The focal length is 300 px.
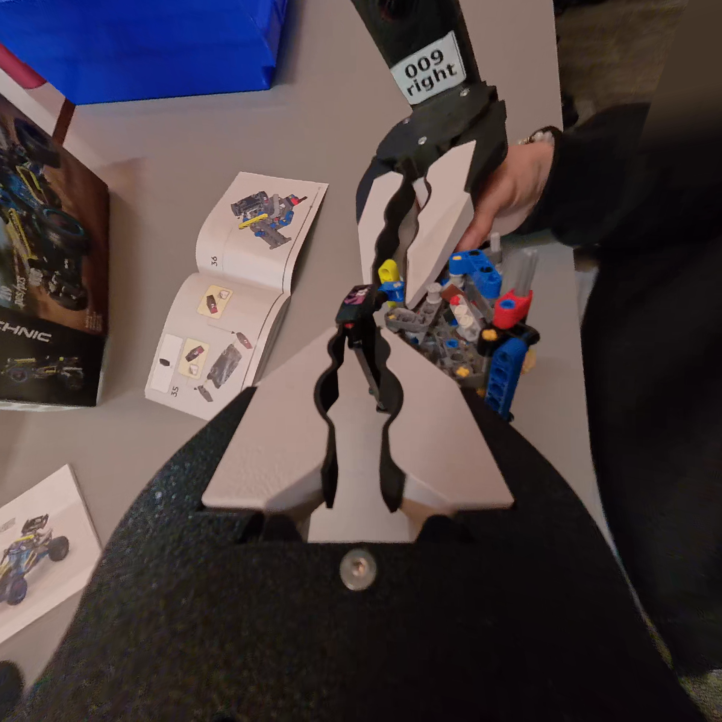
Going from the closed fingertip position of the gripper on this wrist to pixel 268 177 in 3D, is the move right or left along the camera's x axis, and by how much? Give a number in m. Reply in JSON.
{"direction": "left", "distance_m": 0.100}

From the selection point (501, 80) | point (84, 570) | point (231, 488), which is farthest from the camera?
point (501, 80)

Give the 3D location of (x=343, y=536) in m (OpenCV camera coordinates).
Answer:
(-0.014, 0.141, 0.244)

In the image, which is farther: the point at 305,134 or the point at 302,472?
the point at 305,134

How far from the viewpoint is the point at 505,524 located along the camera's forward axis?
2.38 inches

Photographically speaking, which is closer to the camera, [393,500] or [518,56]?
[393,500]

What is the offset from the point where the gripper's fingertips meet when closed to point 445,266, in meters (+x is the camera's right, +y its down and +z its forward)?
(0.045, -0.036, 0.009)

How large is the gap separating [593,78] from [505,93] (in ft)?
4.59

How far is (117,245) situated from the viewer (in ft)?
1.09

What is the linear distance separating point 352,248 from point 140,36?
30.6cm

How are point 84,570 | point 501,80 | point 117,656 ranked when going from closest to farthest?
1. point 117,656
2. point 84,570
3. point 501,80

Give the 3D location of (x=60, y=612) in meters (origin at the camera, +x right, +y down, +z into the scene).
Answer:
(-0.254, 0.213, 0.256)

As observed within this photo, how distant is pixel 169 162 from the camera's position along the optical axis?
0.35m

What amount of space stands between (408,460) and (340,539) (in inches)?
8.28

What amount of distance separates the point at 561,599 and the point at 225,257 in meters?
0.33

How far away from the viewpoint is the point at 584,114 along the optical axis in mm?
1138

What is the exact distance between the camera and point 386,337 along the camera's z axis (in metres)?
0.12

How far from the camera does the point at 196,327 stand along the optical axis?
0.933 feet

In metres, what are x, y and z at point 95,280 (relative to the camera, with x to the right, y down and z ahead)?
(-0.268, -0.081, 0.306)

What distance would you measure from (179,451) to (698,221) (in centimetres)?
37.6

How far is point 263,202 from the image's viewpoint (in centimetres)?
31.4

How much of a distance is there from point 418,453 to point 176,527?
53 mm

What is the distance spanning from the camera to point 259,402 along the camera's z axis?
9.0 centimetres

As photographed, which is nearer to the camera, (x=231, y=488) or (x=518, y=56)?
(x=231, y=488)

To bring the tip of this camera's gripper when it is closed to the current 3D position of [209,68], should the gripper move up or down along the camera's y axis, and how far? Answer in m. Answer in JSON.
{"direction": "up", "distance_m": 0.309}

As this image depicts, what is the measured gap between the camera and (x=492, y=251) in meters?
0.16

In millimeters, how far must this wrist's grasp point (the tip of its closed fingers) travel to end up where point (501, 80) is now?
363
